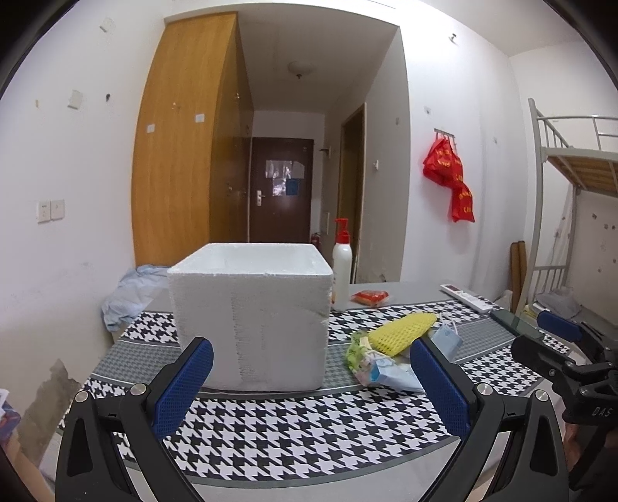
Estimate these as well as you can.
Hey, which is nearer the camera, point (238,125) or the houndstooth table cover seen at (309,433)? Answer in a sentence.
The closer one is the houndstooth table cover seen at (309,433).

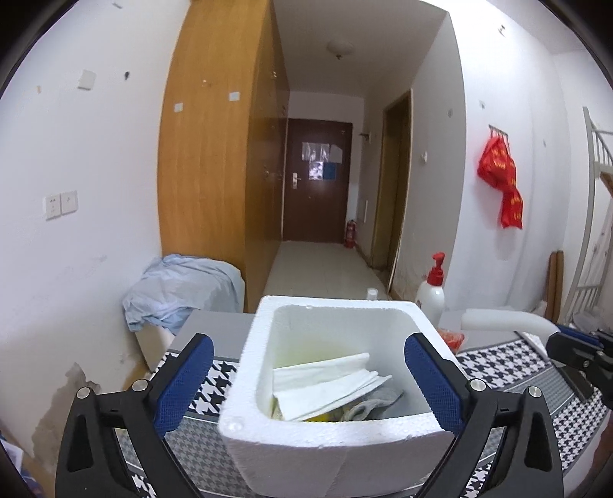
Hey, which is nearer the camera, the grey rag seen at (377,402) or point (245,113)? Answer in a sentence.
The closer one is the grey rag seen at (377,402).

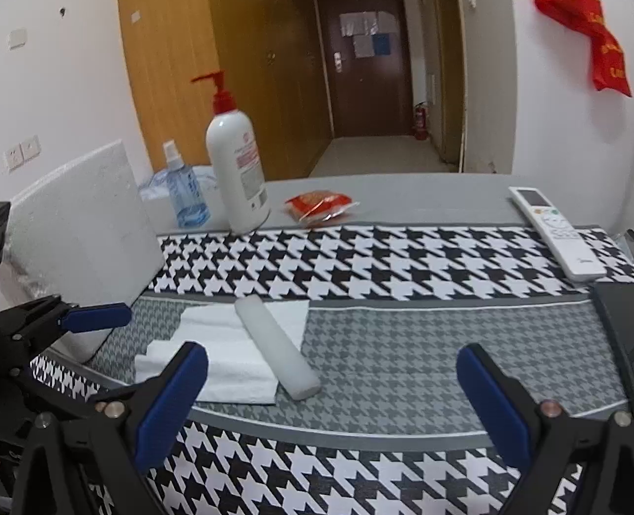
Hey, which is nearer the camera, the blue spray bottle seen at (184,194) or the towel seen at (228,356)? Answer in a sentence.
The closer one is the towel.

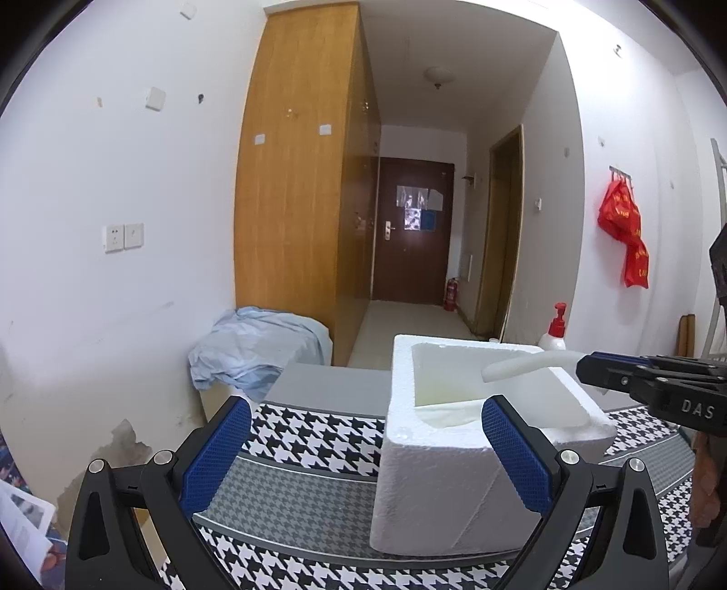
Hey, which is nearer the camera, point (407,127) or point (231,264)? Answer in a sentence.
The closer one is point (231,264).

